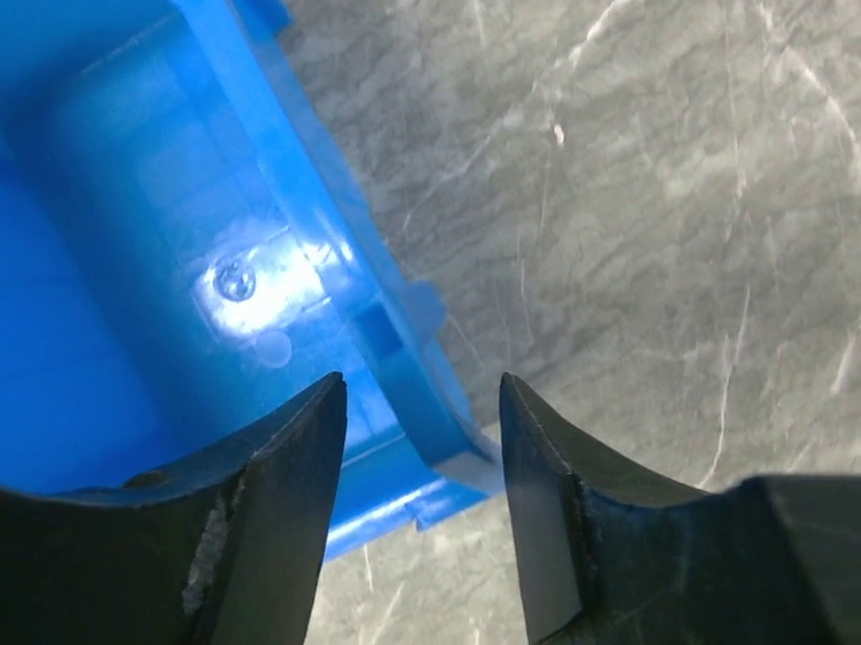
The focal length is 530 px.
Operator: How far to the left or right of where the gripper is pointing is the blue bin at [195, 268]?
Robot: Left: 10.2 cm
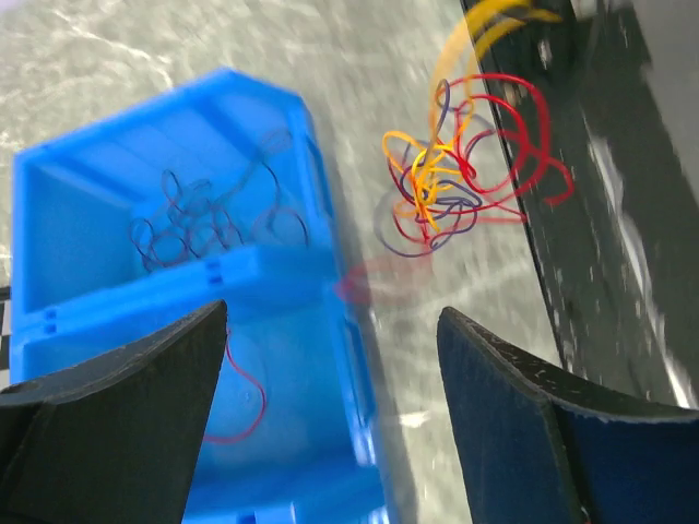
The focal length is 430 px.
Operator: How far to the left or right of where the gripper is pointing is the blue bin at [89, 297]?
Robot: Left: 17.8 cm
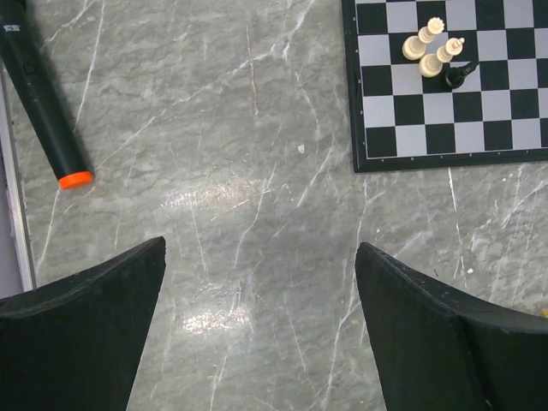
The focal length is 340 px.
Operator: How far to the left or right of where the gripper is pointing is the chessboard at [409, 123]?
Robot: Right: 16.1 cm
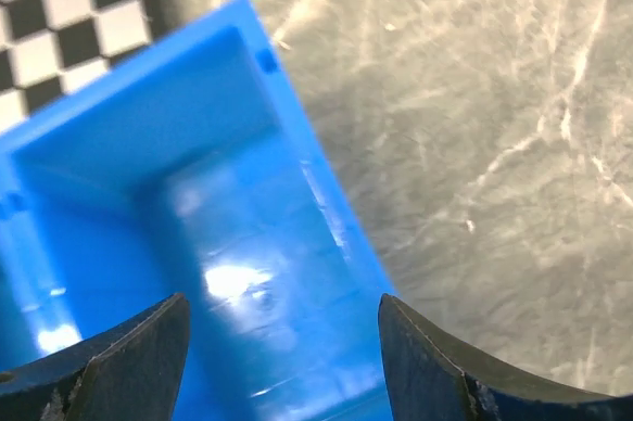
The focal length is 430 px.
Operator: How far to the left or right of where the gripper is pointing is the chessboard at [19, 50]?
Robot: Left: 20.9 cm
